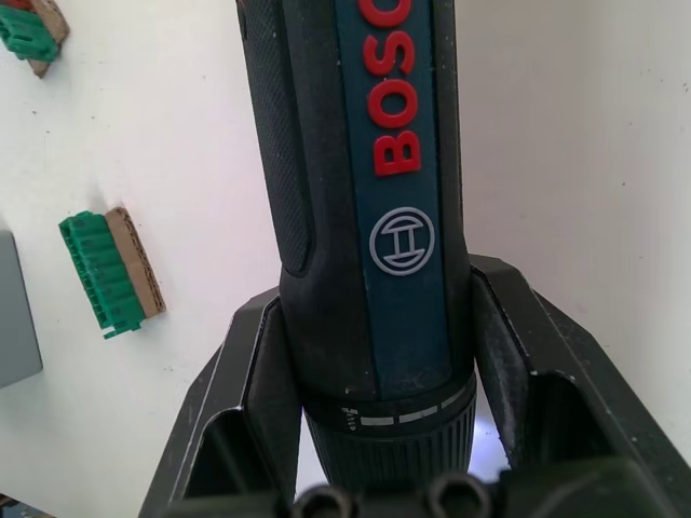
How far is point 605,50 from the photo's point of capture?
0.085m

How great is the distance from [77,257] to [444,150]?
0.153m

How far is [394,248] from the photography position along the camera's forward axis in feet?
0.224

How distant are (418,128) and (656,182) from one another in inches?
2.25

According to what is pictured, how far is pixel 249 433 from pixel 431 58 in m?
0.063

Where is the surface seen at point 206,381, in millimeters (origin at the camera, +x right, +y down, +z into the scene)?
(-22, 20, 66)

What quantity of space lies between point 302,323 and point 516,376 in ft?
0.119

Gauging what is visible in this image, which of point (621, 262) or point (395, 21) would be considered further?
point (621, 262)

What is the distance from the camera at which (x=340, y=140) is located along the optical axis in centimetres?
6.3

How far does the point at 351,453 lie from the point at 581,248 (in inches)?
2.57

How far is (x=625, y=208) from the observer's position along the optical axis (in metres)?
0.088

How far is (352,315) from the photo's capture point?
0.071 meters

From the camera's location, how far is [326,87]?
0.203 feet

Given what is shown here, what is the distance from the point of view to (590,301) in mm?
93

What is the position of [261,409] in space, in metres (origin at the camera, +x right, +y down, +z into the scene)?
(-0.013, 0.024, 0.065)

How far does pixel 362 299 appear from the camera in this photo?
0.070 meters

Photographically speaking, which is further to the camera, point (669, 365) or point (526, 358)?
point (669, 365)

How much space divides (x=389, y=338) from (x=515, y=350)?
0.020 metres

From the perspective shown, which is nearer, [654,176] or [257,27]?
[257,27]

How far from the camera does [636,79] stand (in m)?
0.084

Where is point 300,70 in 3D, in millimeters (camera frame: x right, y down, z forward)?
(-7, -27, 62)
